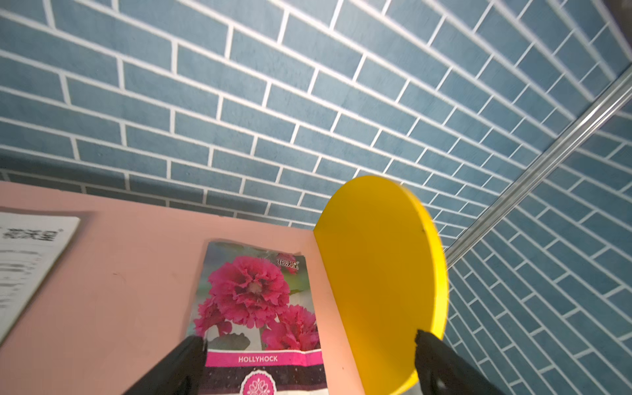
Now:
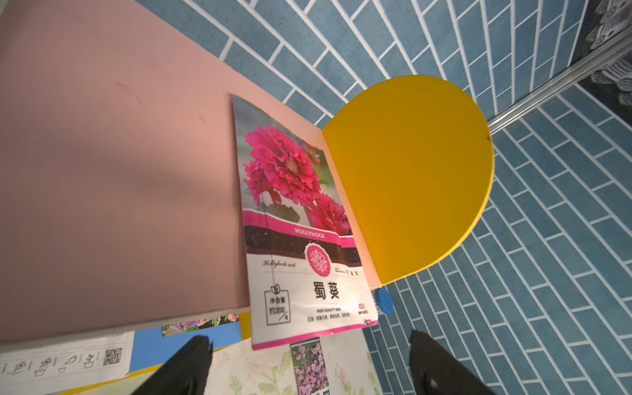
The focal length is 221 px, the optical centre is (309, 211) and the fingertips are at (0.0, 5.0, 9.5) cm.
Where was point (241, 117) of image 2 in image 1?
[210, 259]
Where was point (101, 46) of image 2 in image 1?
[112, 249]
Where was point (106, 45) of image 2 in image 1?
[116, 246]
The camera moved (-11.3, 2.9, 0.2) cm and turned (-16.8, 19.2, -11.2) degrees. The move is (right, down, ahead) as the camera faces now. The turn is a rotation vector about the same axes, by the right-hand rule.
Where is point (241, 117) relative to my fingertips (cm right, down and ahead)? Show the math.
Match in image 1: (210, 259)
Lens distortion: small
With the camera's turn undone = (210, 259) rotated by (16.8, -19.2, 11.2) degrees = (99, 163)
Parallax in x = 99 - 241 = -142 px
Pixels from centre = 99 - 309 = -210 px
Depth = (focal length · move right - pixels from centre · move ahead) / parallax = (221 · (-11.3) - (-210) · 0.2) / (-142) = (-2497.3 - (-42)) / (-142) = -2455.3 / (-142) = 17.3 cm
Right of the camera ≈ -5.3 cm
Down from the camera ≈ -6.9 cm
From the fingertips = (right, down, depth) - fingertips = (-5.3, -6.9, 17.3) - (0.0, 5.0, 9.5) = (-5.3, -11.9, 7.8) cm
Between the fingers? no
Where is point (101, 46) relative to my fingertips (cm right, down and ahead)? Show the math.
Match in image 1: (112, 249)
Lens distortion: small
With the camera's turn undone = (112, 249) rotated by (16.8, -19.2, 11.2) degrees = (-96, 114)
Parallax in x = -96 - 101 = -197 px
Pixels from centre = -96 - 309 = -405 px
Depth = (focal length · move right - pixels from centre · move ahead) / parallax = (221 · (-11.3) - (-405) · 0.2) / (-197) = (-2497.3 - (-81)) / (-197) = -2416.3 / (-197) = 12.3 cm
Right of the camera ≈ -11.5 cm
Down from the camera ≈ -8.6 cm
From the fingertips = (right, down, depth) - fingertips = (-11.5, -8.6, 12.3) - (0.0, 5.0, 9.5) = (-11.5, -13.6, 2.8) cm
Between the fingers? no
